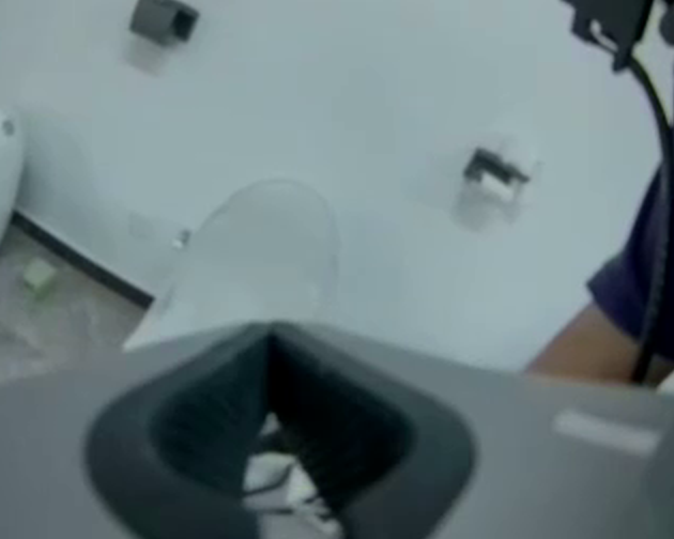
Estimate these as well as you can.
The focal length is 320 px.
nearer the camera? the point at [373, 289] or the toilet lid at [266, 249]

toilet lid at [266, 249]

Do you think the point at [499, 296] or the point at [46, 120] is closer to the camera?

point at [46, 120]

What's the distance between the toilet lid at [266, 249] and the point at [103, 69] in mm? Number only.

813

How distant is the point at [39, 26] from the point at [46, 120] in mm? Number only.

362

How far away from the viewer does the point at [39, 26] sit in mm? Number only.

598

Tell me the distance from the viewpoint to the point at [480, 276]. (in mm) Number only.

1196

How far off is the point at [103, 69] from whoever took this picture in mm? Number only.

721

